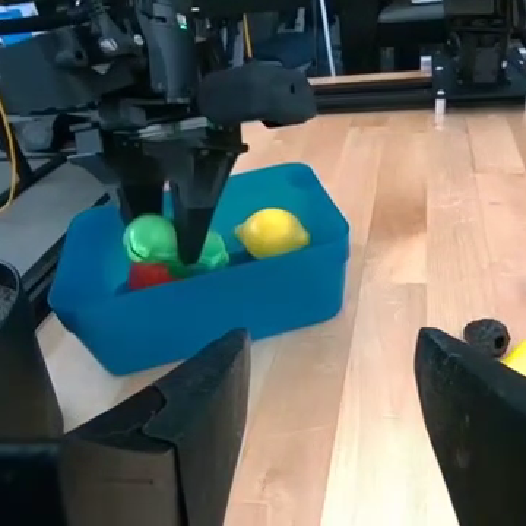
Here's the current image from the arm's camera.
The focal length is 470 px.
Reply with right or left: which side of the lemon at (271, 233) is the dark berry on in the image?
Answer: Right
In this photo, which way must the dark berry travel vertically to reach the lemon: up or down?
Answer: Up
